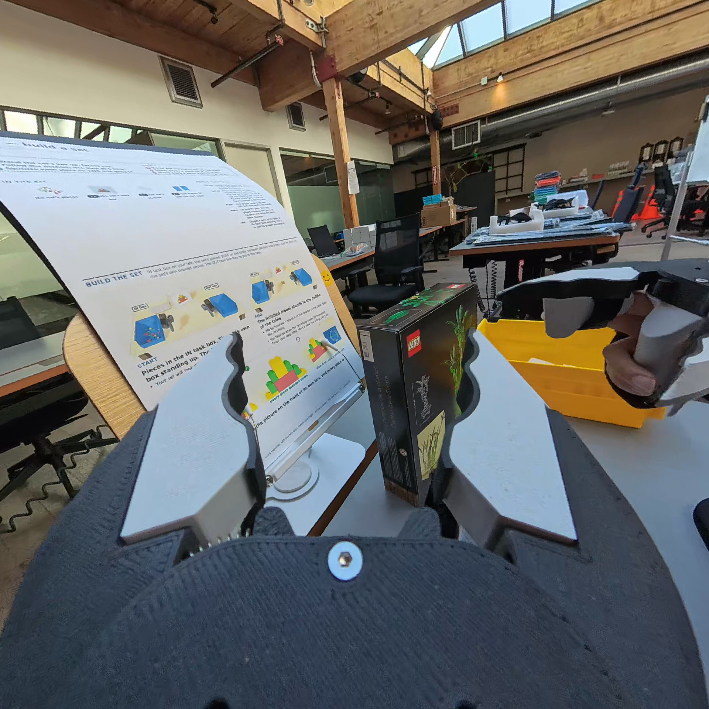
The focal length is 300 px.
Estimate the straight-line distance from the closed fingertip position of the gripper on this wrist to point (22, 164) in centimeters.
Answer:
36.3

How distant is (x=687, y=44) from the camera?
470.8 centimetres

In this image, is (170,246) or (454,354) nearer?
(170,246)

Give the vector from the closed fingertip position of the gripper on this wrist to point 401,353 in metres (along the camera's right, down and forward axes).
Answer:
(0.051, 0.014, 0.161)

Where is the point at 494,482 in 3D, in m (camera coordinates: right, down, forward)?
(0.031, 0.029, 0.067)

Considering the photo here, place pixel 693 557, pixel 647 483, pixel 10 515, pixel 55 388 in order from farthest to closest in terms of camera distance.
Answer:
pixel 10 515, pixel 55 388, pixel 647 483, pixel 693 557

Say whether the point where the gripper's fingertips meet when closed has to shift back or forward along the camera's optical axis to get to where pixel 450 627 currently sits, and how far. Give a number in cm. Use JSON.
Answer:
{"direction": "back", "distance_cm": 11.0}

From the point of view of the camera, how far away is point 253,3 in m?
2.940

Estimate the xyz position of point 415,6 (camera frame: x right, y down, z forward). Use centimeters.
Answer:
(67.7, -386.2, 329.7)

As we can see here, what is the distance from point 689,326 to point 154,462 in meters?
0.309

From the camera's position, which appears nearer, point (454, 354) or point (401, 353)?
point (401, 353)

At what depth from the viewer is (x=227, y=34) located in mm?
3740

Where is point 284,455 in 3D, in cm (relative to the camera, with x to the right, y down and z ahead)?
(-7.8, 11.3, 33.1)

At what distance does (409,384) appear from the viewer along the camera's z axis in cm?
33.5

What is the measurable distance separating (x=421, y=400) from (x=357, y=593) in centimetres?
32.2

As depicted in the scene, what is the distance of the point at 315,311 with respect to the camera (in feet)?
1.421

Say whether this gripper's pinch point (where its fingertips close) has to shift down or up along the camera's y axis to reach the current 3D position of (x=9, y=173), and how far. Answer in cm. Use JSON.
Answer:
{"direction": "up", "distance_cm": 14.3}

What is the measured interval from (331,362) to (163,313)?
0.715 ft

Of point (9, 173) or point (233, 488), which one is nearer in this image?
point (233, 488)

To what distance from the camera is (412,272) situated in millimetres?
2371

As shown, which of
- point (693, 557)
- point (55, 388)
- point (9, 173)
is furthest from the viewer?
point (55, 388)

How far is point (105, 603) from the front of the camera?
0.049 meters

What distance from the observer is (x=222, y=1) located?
3.218 m

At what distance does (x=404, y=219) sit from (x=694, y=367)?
103.00 inches

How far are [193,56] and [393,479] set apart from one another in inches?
215.02

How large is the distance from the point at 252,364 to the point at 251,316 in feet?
0.191

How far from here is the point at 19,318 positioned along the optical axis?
1.676m
